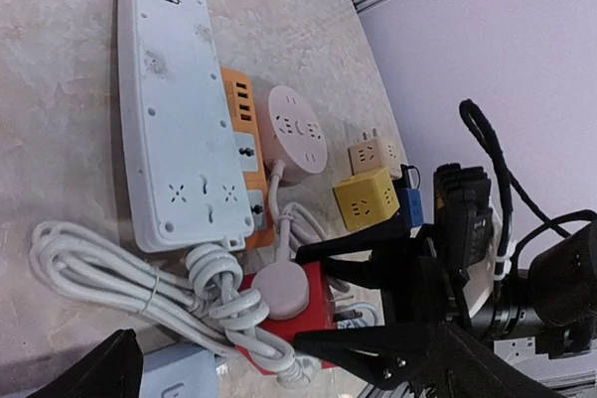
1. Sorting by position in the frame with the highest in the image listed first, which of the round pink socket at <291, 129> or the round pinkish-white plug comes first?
The round pink socket.
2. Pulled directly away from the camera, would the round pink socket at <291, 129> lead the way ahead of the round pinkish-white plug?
Yes.
